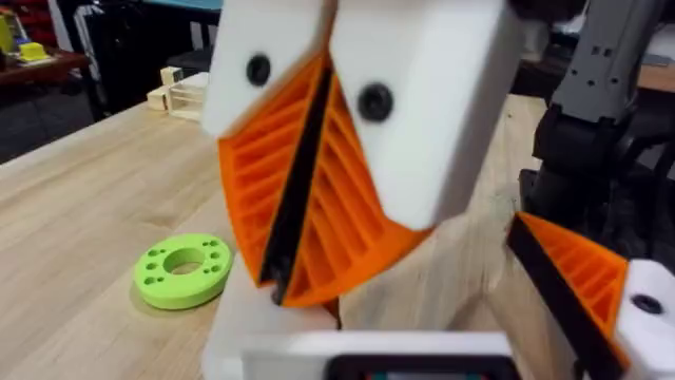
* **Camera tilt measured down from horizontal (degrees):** 33
